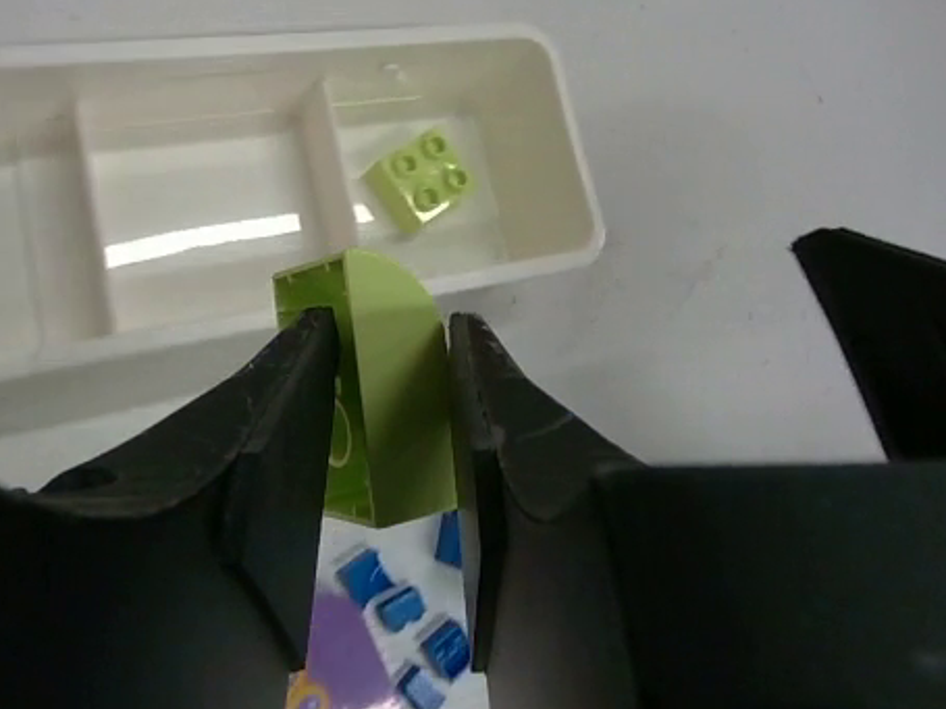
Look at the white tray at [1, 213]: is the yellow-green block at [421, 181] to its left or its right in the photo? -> right
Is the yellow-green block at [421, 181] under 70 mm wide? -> yes
